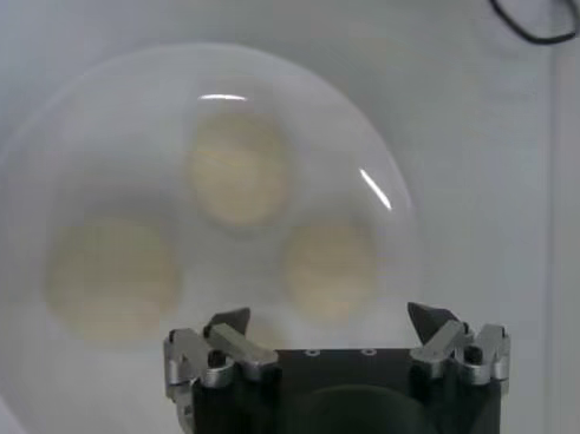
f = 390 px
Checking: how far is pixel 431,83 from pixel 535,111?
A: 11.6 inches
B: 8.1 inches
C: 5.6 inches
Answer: C
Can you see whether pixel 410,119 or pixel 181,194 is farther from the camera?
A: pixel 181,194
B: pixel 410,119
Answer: B
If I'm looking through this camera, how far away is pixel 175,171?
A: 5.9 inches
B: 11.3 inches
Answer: B
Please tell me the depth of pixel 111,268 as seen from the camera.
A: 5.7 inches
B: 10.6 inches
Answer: B
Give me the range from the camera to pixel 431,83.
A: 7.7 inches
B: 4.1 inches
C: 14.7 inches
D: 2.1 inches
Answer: C
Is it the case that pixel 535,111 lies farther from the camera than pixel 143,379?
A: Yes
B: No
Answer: A
